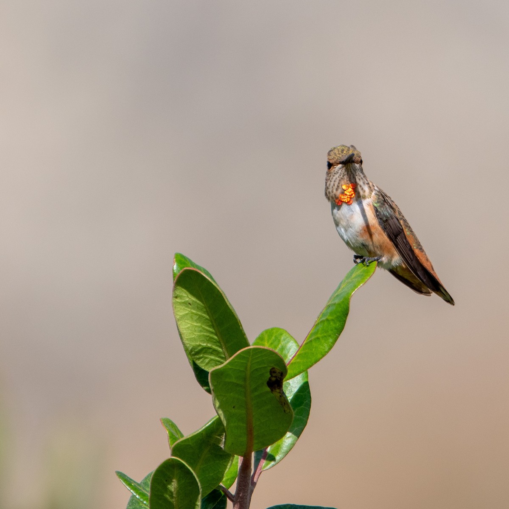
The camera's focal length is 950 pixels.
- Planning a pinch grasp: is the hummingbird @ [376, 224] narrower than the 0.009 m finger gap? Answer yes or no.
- No.
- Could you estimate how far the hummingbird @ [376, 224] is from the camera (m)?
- The distance between the lens and the hummingbird @ [376, 224] is 0.328 m.
